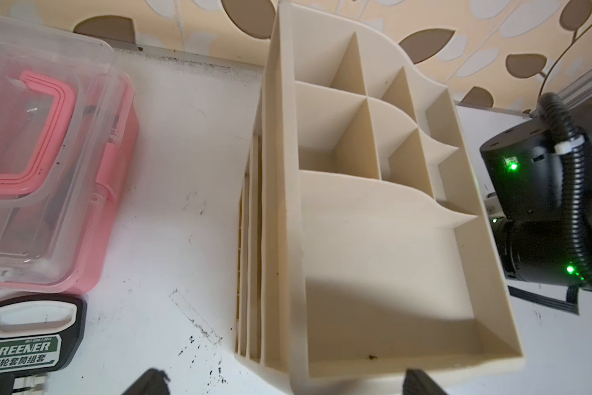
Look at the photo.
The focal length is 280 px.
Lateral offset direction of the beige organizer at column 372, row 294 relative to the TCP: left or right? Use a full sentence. With respect to the fingers, the beige organizer at column 372, row 294 is located on the right.
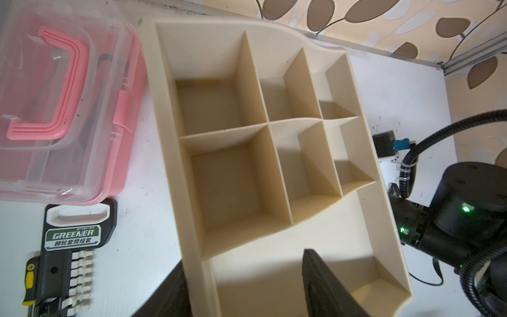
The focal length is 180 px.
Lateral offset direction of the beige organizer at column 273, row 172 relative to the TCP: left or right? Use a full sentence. With respect to the fingers, the beige organizer at column 273, row 172 is located on the right.
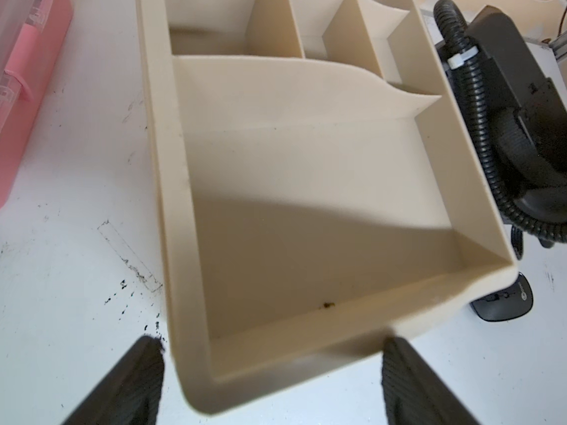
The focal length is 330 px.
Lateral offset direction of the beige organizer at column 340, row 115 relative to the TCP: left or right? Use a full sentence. With respect to the fingers, the beige organizer at column 340, row 115 is located on the right.
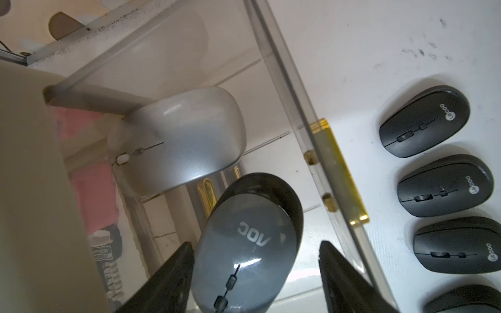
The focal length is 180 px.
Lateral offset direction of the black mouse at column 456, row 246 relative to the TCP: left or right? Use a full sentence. With respect to the fingers, the black mouse at column 456, row 246 is located on the right.
